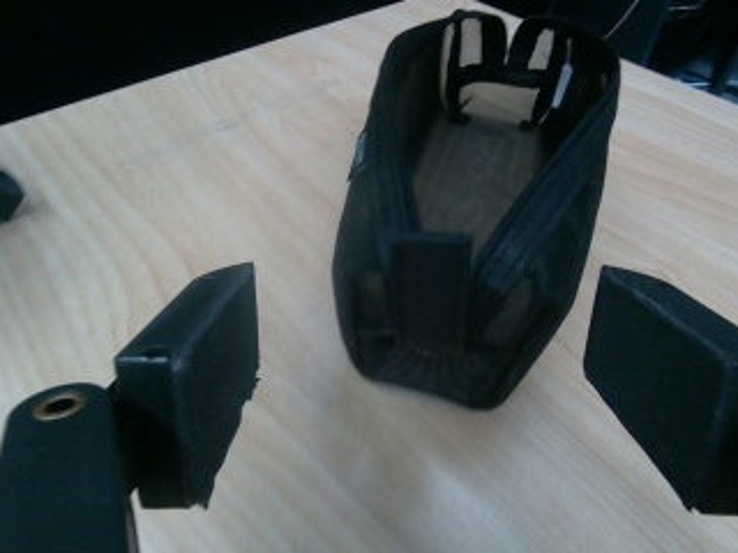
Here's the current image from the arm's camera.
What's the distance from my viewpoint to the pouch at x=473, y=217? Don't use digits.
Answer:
twenty-four centimetres
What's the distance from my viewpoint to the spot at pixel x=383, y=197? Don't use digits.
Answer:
fourteen centimetres
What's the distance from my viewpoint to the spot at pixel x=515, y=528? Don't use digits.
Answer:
fifteen centimetres
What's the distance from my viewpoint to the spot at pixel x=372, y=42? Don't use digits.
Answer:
thirty-eight centimetres
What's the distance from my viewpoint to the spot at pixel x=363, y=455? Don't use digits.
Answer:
sixteen centimetres
